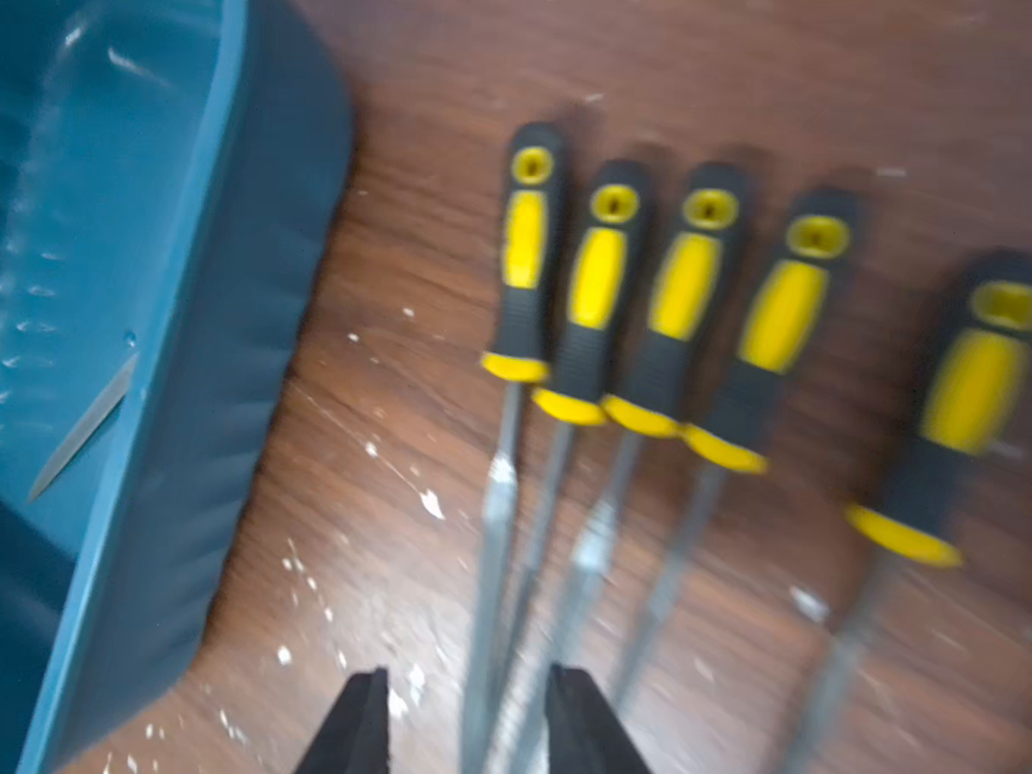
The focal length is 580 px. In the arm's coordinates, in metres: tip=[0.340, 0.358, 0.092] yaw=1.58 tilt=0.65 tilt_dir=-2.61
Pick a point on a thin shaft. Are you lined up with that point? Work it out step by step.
Thin shaft: pixel (711, 479)
Going straight down, the gripper lands at: (546, 600)
Offset right in the picture ≈ 0.041 m
Offset up in the picture ≈ 0.033 m
Picture right, in the arm's axes = (cos(yaw), sin(yaw)) = (cos(1.58), sin(1.58)) = (-0.009, 1.000)
Picture up, in the arm's axes = (-sin(yaw), cos(yaw)) = (-1.000, -0.009)
Move = offset right * picture right + offset up * picture up = 0.041 * (-0.009, 1.000) + 0.033 * (-1.000, -0.009) = (-0.033, 0.041) m
New position = tip + move = (0.340, 0.358) + (-0.033, 0.041) = (0.307, 0.399) m
Length of the move = sqrt((-0.033)^2 + 0.041^2) = 0.053 m
Lined up (within 0.02 m)? 0.053 >= 0.02, so no
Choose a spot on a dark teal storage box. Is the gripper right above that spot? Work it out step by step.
Dark teal storage box: pixel (58, 183)
Going straight down, the gripper lands at: (546, 600)
Offset right in the picture ≈ -0.194 m
Offset up in the picture ≈ 0.135 m
Picture right, in the arm's axes = (cos(yaw), sin(yaw)) = (cos(1.58), sin(1.58)) = (-0.009, 1.000)
Picture up, in the arm's axes = (-sin(yaw), cos(yaw)) = (-1.000, -0.009)
Move = offset right * picture right + offset up * picture up = -0.194 * (-0.009, 1.000) + 0.135 * (-1.000, -0.009) = (-0.133, -0.195) m
New position = tip + move = (0.340, 0.358) + (-0.133, -0.195) = (0.207, 0.163) m
Length of the move = sqrt((-0.133)^2 + (-0.195)^2) = 0.236 m
Lined up (within 0.02 m)? 0.236 >= 0.02, so no
